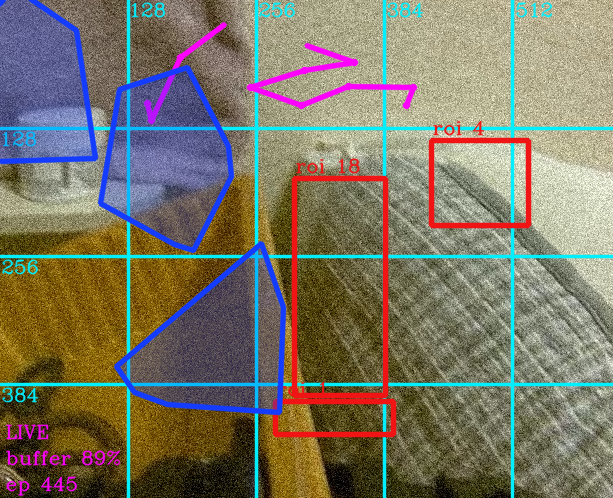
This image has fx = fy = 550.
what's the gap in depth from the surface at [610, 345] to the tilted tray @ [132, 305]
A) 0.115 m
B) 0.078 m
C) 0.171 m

A

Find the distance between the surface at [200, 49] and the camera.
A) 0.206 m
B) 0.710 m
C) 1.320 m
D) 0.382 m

D

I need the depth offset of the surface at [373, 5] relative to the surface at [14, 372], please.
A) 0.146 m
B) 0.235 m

A

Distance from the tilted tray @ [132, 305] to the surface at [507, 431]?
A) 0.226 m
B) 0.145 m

A

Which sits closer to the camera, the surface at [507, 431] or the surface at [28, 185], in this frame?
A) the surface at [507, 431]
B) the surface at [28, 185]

A

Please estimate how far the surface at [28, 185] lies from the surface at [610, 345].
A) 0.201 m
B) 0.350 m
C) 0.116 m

B

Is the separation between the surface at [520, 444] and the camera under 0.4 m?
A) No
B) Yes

B

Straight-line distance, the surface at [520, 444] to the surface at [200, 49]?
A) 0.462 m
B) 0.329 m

B

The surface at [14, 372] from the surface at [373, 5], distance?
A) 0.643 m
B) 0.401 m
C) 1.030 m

B

